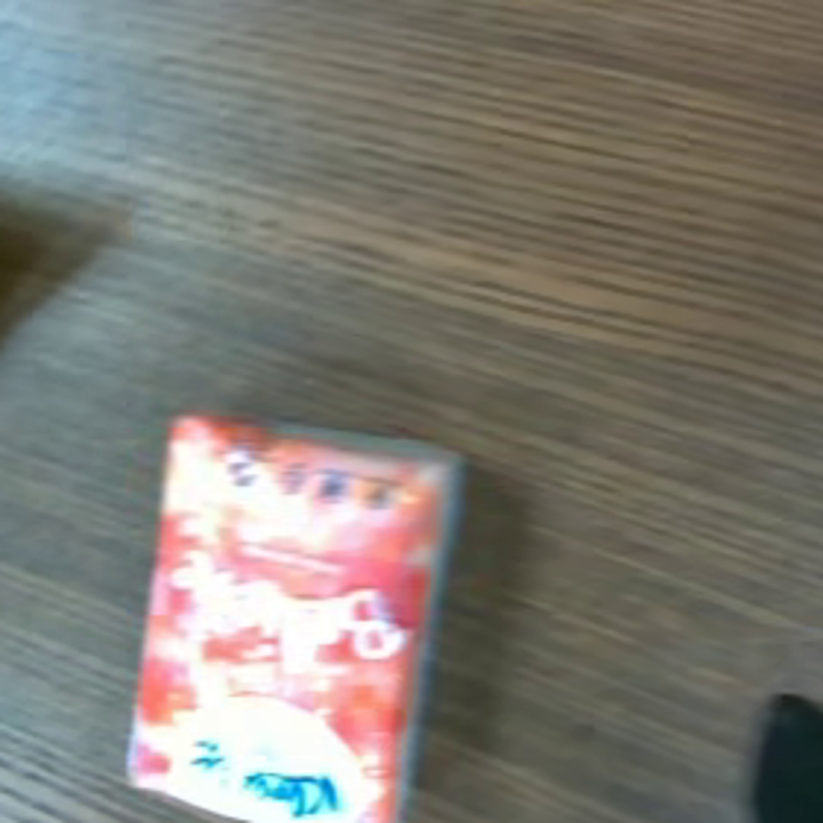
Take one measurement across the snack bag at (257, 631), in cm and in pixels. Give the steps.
Real size: about 5.0 cm
Endpoints: (150, 618), (423, 653)
Size in pixels = sqrt((423 - 150)^2 + (653 - 618)^2) = 275 px
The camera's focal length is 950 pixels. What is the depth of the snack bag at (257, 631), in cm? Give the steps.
Depth = focal length * real size / size in pixels = 950 * 5.0 / 275 = 17.3 cm
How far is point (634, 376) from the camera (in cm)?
18.3
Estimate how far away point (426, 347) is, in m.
0.19
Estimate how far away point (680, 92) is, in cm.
18.0
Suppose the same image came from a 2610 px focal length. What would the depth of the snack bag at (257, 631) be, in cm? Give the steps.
Depth = focal length * real size / size in pixels = 2610 * 5.0 / 275 = 47.5 cm
